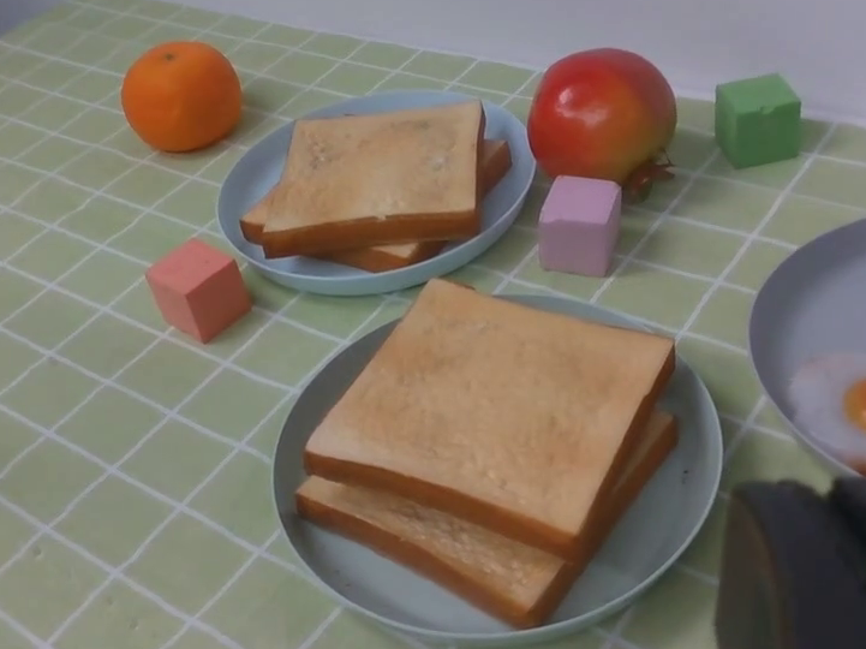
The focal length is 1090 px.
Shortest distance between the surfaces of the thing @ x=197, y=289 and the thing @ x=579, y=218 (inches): 6.0 inches
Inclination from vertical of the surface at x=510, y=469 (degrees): 87°
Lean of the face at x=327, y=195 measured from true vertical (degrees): 89°
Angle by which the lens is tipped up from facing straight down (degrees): 49°
